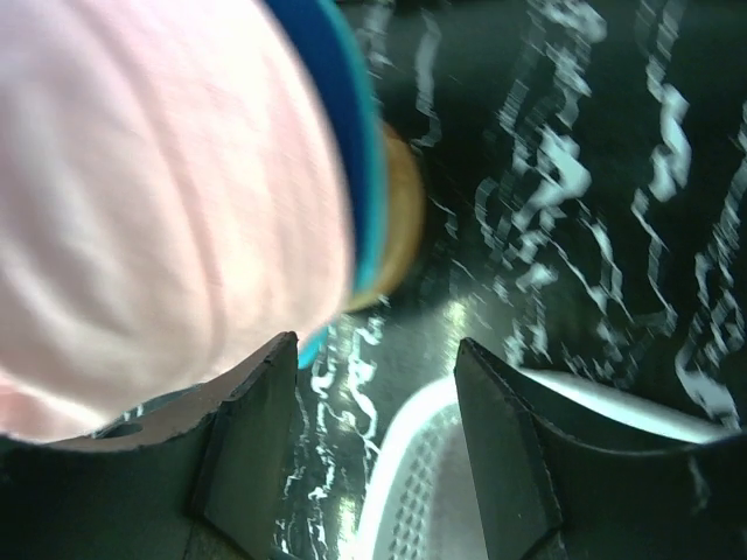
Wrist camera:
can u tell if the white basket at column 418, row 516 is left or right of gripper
Right, that's it.
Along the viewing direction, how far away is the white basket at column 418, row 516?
Approximately 26.7 cm.
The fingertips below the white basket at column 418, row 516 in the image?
No.
